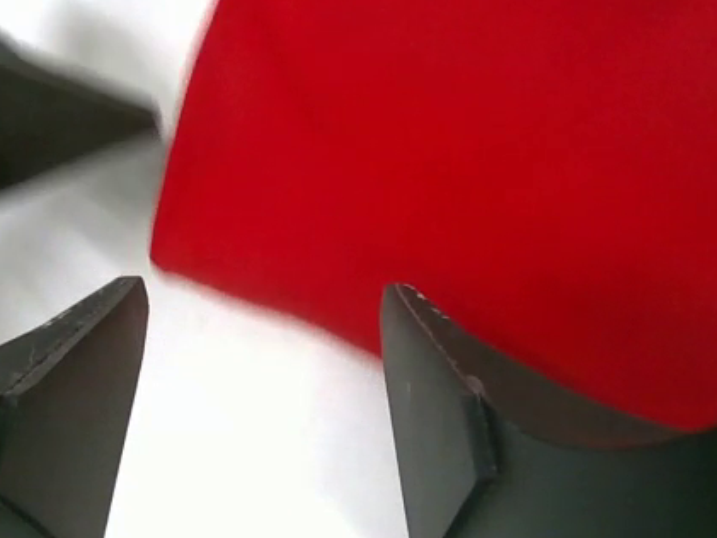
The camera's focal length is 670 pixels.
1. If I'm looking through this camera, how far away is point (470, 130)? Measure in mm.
That's 238 millimeters.
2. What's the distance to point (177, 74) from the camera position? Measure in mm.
Close to 330 millimeters.
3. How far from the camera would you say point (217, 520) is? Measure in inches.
Approximately 12.8 inches.
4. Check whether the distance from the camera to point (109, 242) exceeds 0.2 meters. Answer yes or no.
yes
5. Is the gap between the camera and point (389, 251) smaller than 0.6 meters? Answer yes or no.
yes
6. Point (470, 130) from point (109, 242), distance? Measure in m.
I get 0.222 meters.
